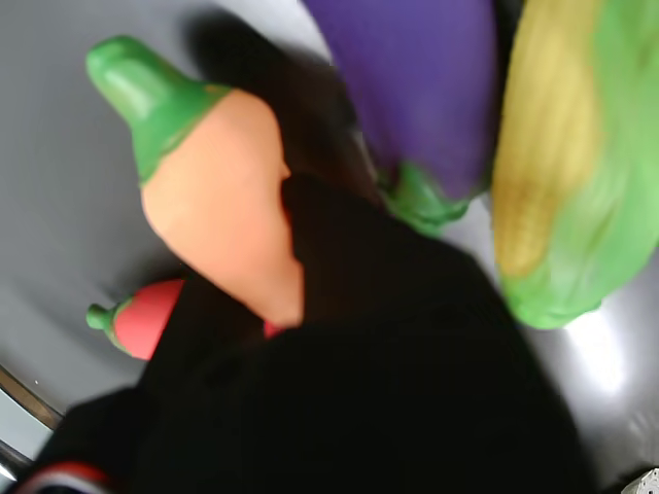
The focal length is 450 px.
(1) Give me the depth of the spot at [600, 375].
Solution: Roughly 179mm.
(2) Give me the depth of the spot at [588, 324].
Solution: Roughly 160mm.
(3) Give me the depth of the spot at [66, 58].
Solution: Roughly 132mm.
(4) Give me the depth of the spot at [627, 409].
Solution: Roughly 195mm.
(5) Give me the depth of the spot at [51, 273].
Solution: Roughly 217mm.
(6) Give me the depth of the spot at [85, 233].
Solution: Roughly 188mm.
